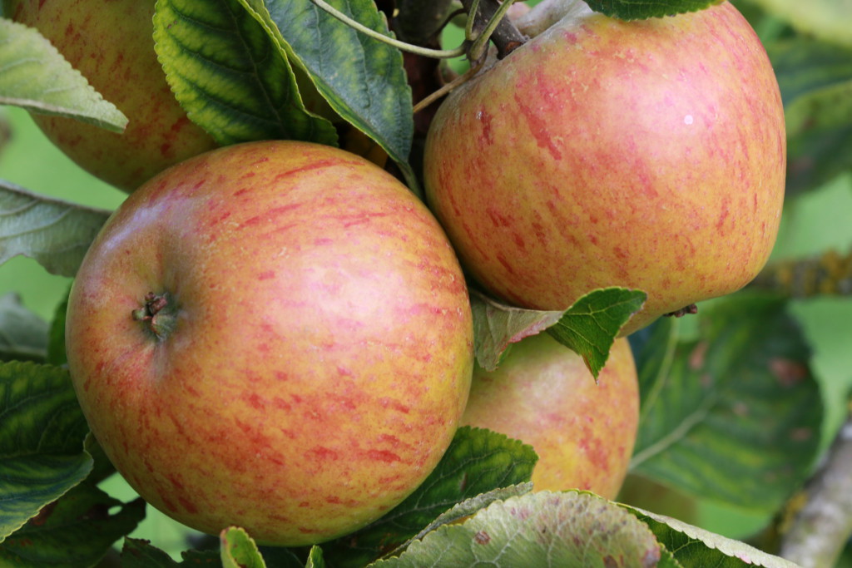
Operator: What's the z-distance of the thin stem at column 448, row 87 from the camera?
1) 4.2 in
2) 6.7 in
3) 10.8 in
Robot: 3
Operator: In the real world, how wide is the ripe apple at column 274, row 343?
1) 7.0 in
2) 2.9 in
3) 4.5 in
4) 1.8 in
Robot: 2
Operator: From the camera, how far is the ripe apple at column 274, row 343?
1) 20.1 in
2) 9.3 in
3) 4.3 in
Robot: 2
